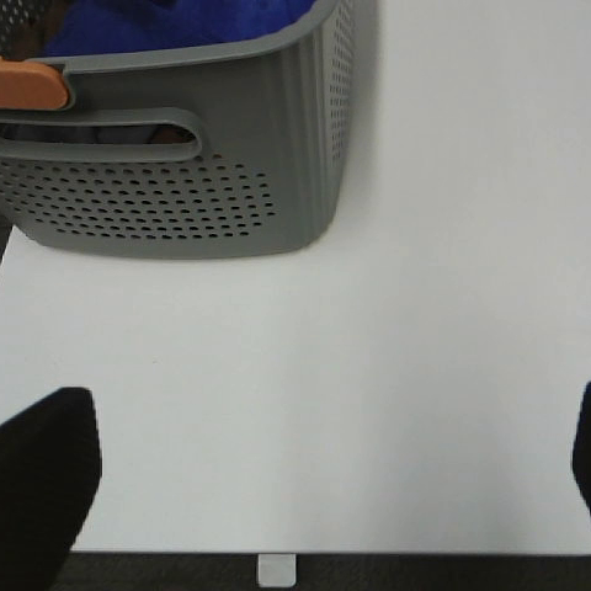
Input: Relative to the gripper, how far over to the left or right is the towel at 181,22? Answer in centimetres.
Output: Left 11.0 centimetres
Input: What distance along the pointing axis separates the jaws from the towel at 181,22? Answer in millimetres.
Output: 389 millimetres
